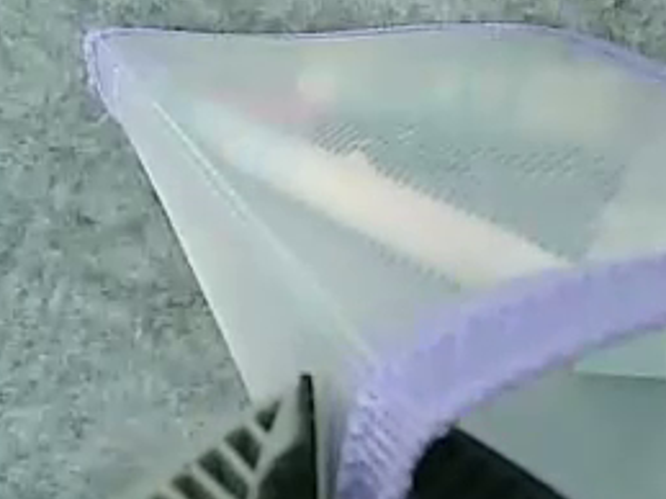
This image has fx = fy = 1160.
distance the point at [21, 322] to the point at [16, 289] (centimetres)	0.8
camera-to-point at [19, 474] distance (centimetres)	28.4
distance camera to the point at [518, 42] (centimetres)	31.3
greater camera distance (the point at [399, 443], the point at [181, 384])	point at [181, 384]
